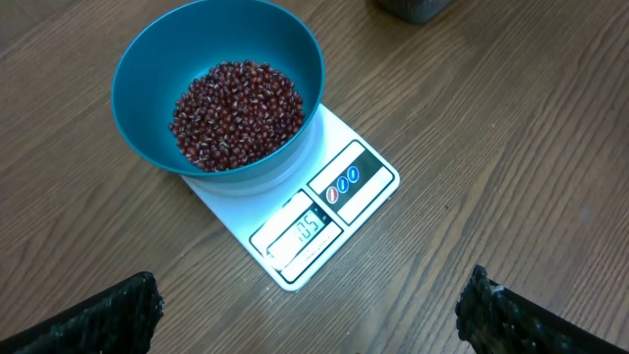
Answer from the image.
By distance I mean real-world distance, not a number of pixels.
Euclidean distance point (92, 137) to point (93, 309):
34.9 cm
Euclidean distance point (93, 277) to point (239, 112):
20.5 cm
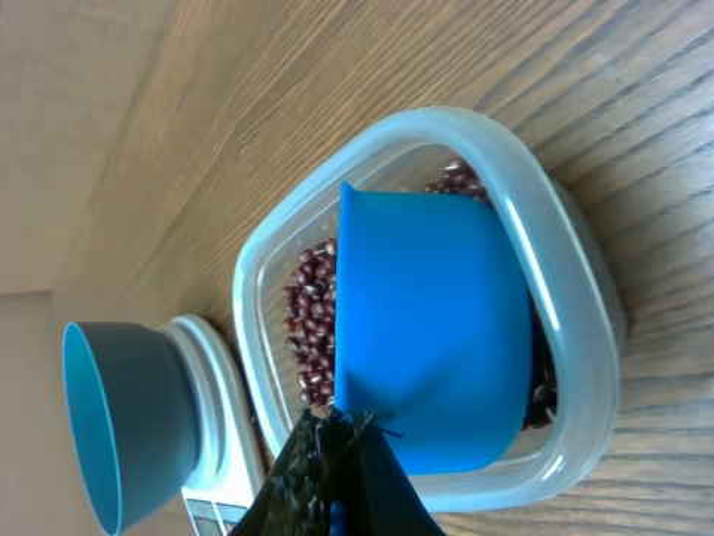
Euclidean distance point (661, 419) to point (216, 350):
30.7 cm
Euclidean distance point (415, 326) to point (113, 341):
30.1 cm
